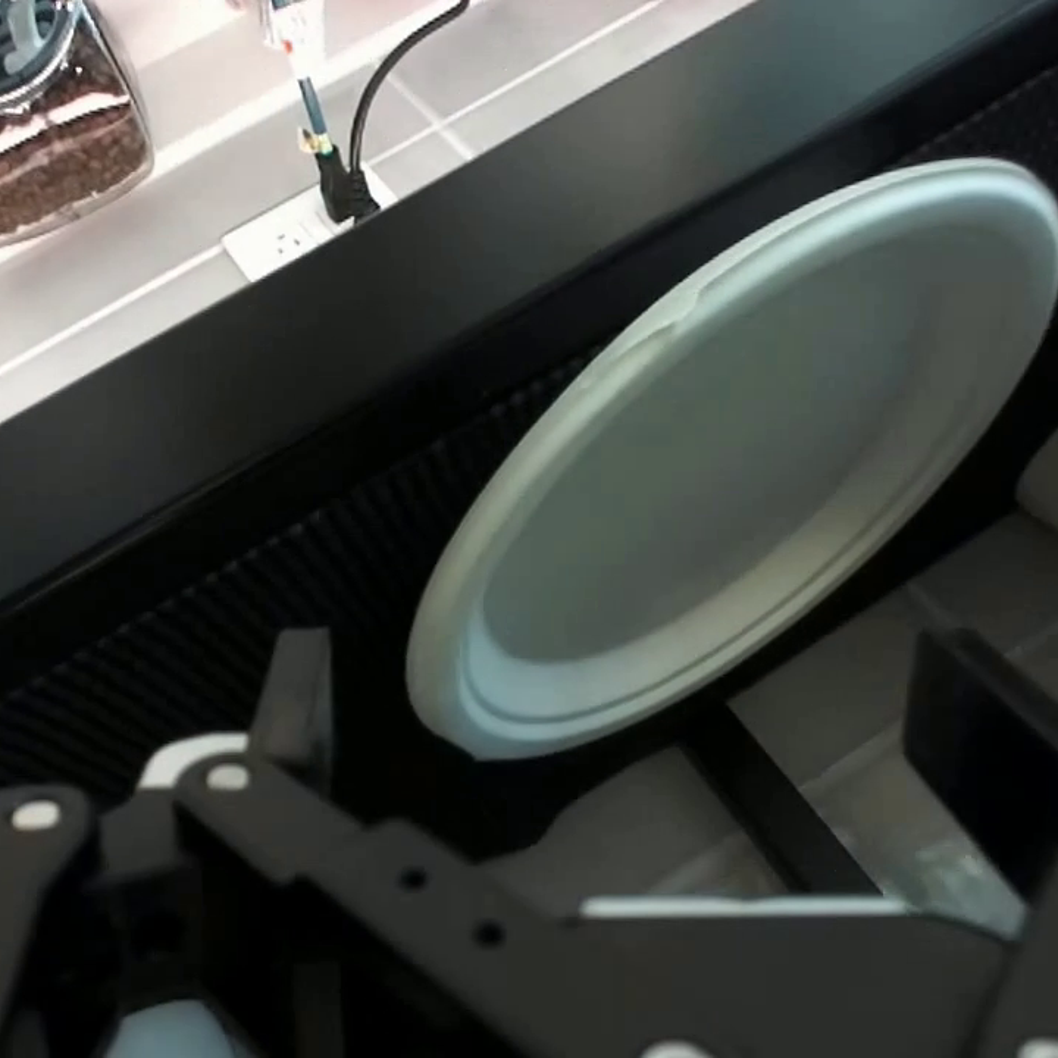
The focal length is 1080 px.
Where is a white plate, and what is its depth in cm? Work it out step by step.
Pixel: (738, 457)
Edges: (437, 734), (1033, 175)
Span in pixels = √((1033 − 437)² + (734 − 175)²) = 817 px
Actual span ≈ 20.3 cm
Distance = focal length × actual span / span in pixels = 1080 × 20.3 / 817 = 26.8 cm
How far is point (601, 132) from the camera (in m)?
0.249
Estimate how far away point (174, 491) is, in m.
0.219
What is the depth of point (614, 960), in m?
0.078
